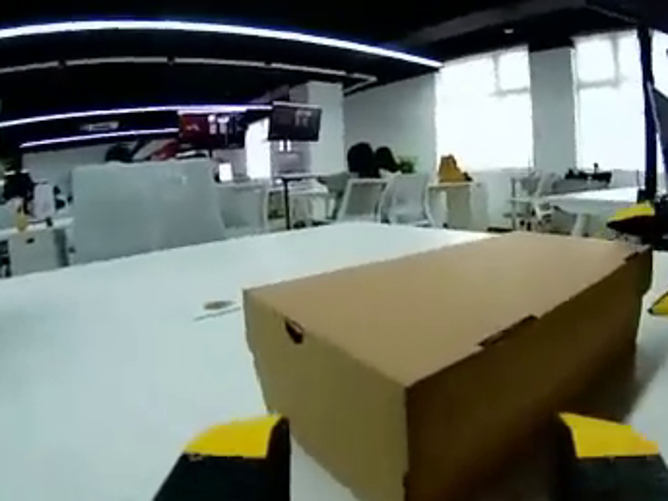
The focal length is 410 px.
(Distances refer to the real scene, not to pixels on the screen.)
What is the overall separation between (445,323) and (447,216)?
4909mm

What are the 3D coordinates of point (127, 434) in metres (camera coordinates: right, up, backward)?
(-0.155, -0.129, -0.247)

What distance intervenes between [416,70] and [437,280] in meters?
6.17

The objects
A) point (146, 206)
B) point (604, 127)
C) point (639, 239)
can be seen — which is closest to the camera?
point (639, 239)

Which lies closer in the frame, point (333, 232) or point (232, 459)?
point (232, 459)

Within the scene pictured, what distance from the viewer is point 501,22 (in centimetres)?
397.4

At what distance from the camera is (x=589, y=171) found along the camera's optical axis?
3978 millimetres

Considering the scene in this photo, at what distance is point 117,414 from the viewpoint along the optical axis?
271 millimetres

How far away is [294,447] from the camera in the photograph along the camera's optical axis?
236mm

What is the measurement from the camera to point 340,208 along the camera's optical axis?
10.261ft

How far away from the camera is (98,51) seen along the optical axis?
152.04 inches

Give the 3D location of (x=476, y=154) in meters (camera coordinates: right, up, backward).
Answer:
(1.970, 1.358, -5.374)

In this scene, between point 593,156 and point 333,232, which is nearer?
point 333,232

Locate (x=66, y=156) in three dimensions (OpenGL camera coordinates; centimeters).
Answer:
(-397.5, 130.2, -493.5)

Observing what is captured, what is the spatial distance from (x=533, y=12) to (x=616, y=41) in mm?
1172

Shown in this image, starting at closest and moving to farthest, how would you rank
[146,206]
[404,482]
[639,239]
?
[404,482]
[639,239]
[146,206]

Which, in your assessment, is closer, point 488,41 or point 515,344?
point 515,344

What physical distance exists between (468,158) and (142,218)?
517.1 centimetres

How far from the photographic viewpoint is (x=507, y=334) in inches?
6.27

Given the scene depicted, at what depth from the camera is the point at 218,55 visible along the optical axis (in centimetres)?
488.7

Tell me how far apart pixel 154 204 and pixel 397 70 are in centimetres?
549.1

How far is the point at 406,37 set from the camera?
186.80 inches
